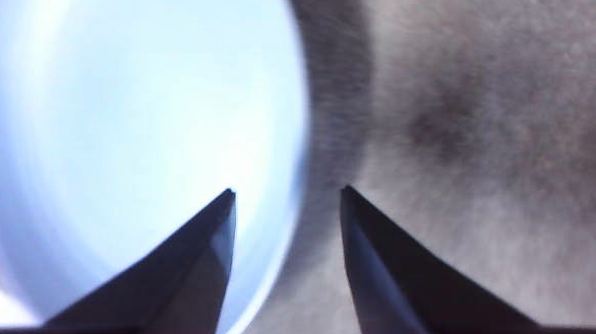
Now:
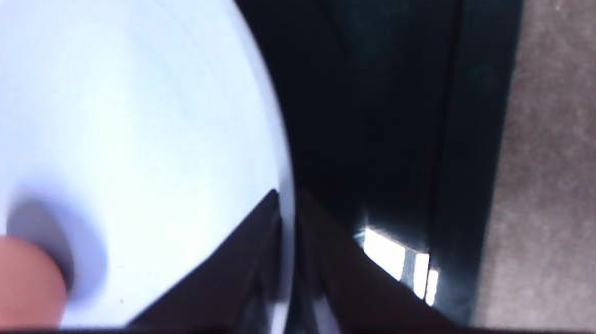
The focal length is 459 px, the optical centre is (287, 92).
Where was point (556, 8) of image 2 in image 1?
out of view
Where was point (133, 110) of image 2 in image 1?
out of view
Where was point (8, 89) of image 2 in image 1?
out of view
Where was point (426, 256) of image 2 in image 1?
out of view
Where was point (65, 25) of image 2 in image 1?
out of view
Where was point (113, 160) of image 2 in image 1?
out of view
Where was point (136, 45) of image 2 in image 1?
out of view
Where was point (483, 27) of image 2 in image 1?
out of view
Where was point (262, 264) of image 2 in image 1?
on the gripper
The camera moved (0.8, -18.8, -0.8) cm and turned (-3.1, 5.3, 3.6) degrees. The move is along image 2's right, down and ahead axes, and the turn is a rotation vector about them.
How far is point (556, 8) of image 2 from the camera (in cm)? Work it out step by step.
Same point in image 1: out of view, so can't triangulate
Estimated depth ≈ 10.6 cm
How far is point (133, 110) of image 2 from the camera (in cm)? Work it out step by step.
Same point in image 1: out of view, so can't triangulate
Estimated depth ≈ 15.5 cm
